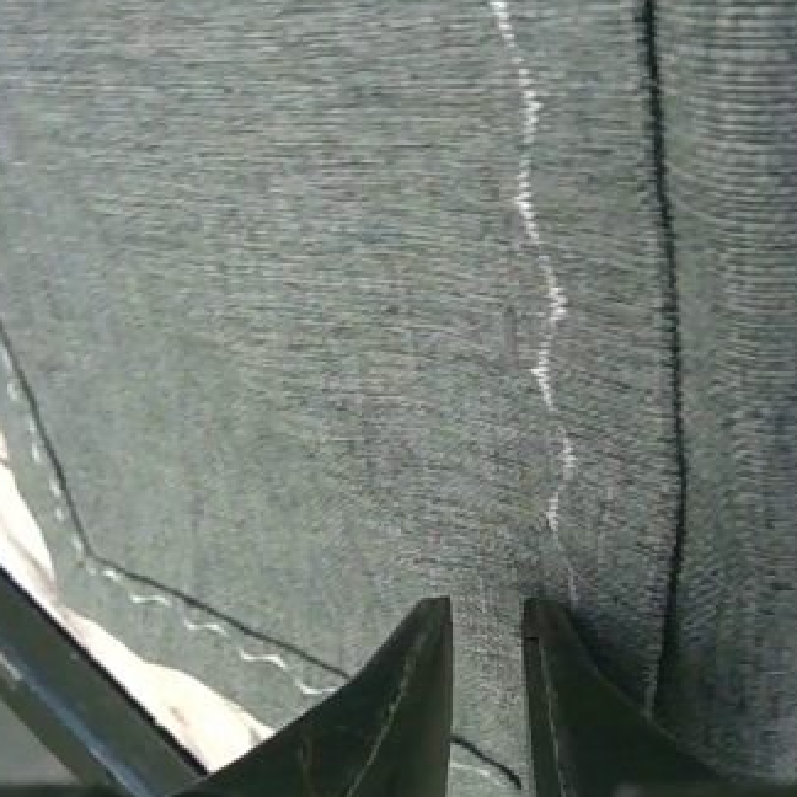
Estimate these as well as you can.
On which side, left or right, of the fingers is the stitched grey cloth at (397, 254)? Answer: Left.
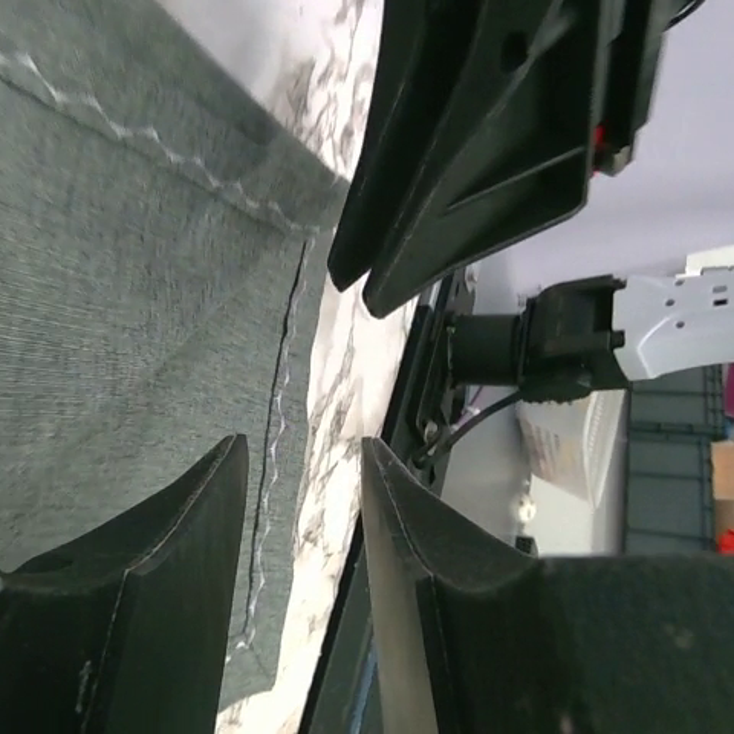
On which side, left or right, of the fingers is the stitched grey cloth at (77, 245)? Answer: Left.
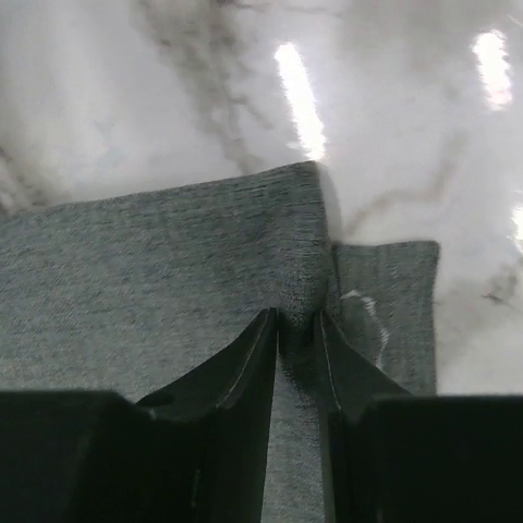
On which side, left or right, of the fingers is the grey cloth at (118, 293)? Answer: Left.
